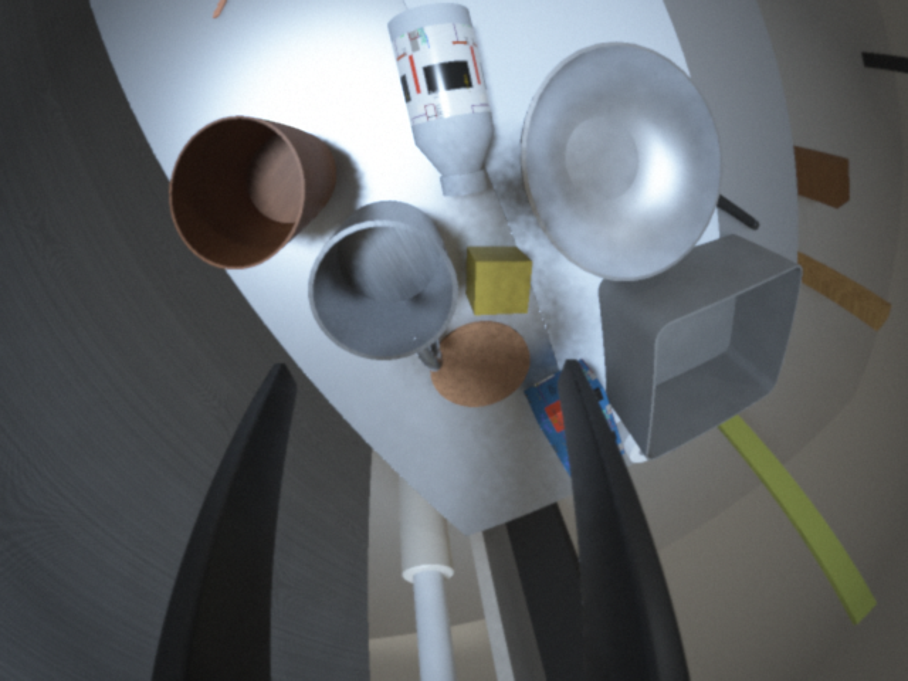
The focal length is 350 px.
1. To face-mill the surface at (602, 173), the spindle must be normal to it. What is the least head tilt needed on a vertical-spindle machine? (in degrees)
0°
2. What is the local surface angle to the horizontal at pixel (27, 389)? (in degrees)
90°
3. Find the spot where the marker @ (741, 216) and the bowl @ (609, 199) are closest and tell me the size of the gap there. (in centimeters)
4.4 cm
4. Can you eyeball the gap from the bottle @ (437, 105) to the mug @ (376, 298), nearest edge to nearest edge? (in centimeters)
1.9 cm
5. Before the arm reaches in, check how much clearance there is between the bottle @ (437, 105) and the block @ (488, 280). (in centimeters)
4.7 cm
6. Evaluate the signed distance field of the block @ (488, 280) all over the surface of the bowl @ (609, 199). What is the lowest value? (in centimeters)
2.0 cm
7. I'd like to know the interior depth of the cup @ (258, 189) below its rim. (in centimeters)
9.7 cm
